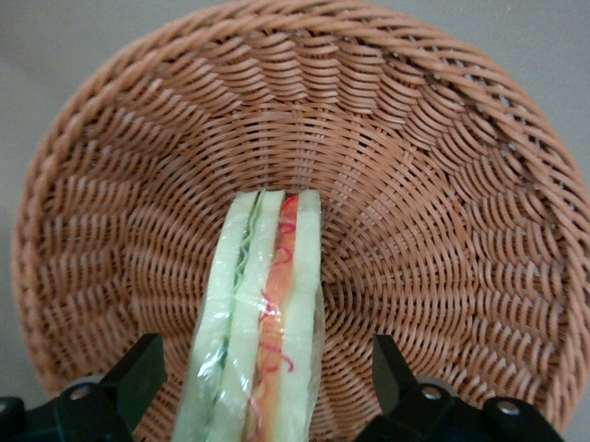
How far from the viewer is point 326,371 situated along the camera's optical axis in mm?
228

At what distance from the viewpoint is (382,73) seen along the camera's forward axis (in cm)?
16.6

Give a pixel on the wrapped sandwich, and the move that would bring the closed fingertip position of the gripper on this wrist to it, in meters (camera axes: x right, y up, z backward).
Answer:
[263,331], offset (-0.002, 0.009, 0.017)

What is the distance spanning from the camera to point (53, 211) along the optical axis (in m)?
0.186

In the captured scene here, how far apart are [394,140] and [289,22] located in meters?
0.084

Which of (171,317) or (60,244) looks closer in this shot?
(60,244)

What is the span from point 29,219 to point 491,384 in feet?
0.865

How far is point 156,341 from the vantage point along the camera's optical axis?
5.63 inches

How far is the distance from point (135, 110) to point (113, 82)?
17mm

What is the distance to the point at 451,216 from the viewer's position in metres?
0.201

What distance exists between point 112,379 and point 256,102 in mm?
148

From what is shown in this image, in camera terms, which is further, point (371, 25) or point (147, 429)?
point (147, 429)

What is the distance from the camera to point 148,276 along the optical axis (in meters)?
0.226

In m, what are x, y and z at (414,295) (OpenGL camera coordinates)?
(0.068, -0.041, -0.209)

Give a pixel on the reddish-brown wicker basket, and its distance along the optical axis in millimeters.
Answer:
(442, 203), 200 millimeters

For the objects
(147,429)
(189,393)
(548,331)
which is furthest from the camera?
(147,429)

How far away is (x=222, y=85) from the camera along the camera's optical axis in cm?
18.1

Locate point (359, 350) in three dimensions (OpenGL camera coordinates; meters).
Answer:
(0.039, -0.078, -0.222)

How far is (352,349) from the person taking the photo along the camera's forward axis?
0.729ft
